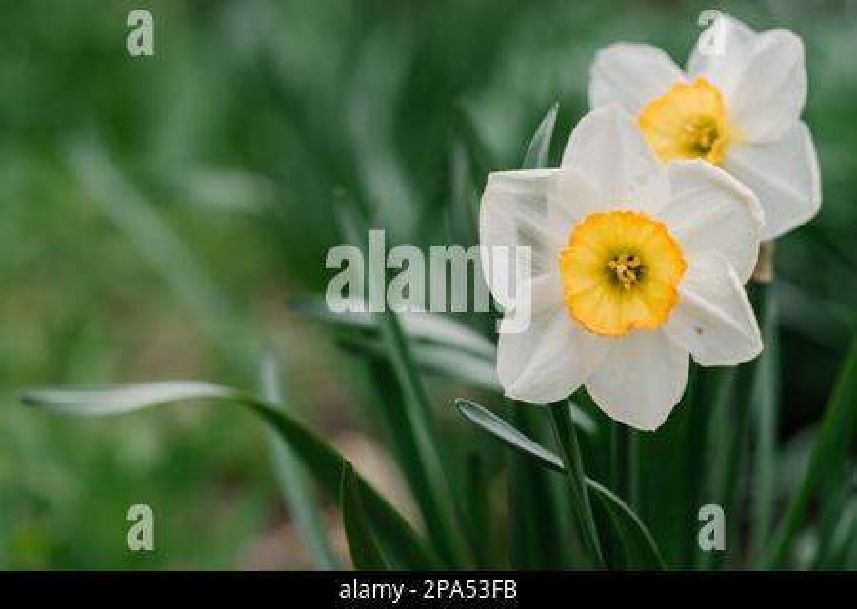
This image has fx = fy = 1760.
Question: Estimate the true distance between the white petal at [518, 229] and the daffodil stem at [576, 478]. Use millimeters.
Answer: 64 mm

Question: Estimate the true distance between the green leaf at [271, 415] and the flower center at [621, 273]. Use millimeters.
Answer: 115 mm

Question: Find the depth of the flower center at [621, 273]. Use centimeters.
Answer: 41.5 cm

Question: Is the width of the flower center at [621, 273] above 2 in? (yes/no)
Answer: No

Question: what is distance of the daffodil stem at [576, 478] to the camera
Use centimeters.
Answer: 43.1 cm

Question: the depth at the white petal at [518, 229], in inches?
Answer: 16.5 in

